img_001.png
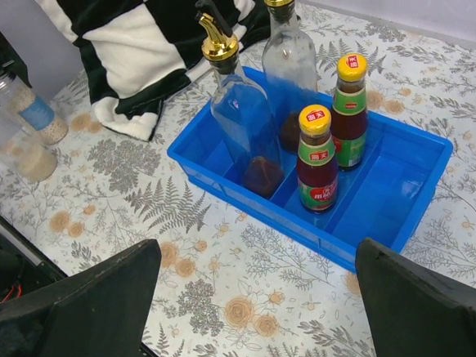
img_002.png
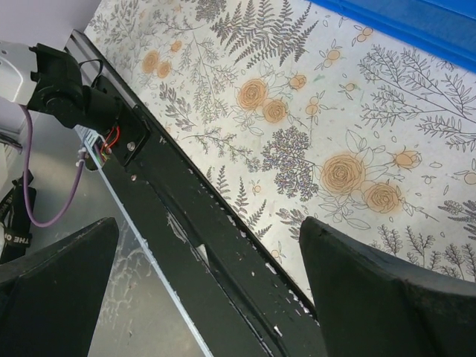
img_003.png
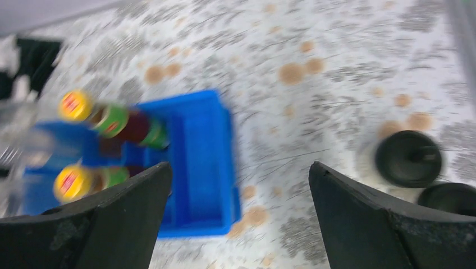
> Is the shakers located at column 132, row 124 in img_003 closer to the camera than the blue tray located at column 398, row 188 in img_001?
Yes
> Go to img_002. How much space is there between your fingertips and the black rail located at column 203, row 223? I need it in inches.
10 in
